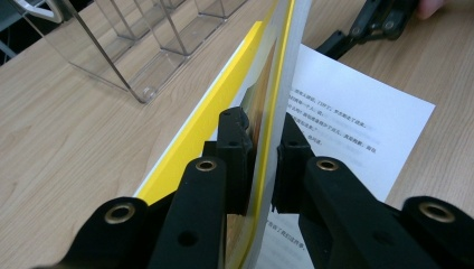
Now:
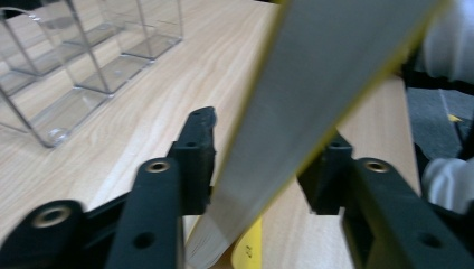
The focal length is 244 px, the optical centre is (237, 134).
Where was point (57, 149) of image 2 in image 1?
[148, 104]
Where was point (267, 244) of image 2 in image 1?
hidden
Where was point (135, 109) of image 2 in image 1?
[208, 69]
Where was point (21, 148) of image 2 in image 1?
[126, 102]
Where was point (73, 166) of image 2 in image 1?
[159, 119]
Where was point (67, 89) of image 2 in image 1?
[156, 51]
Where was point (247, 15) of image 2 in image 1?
out of view
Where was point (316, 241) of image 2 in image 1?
hidden
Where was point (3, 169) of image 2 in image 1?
[116, 118]
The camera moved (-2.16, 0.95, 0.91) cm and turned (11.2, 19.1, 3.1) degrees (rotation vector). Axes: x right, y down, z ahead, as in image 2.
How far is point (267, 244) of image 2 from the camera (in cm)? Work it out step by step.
In image 1: hidden, so can't triangulate
Estimated depth ≈ 16.5 cm
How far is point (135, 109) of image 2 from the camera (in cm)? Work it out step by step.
In image 1: (208, 69)
Lens distortion: small
With the camera's turn undone = (208, 69) rotated by (-11.2, -19.1, -3.1) degrees = (118, 119)
Disparity in x = 118 − 135 = -17 px
Pixels from centre = 118 − 237 = -119 px
Depth = (focal length × move right − pixels from centre × move ahead) ÷ disparity = (244 × (-2.16) − (-119) × 0.91) ÷ (-17) = (-527.04 − (-108.29)) ÷ (-17) = -418.75 ÷ (-17) = 24.6 cm
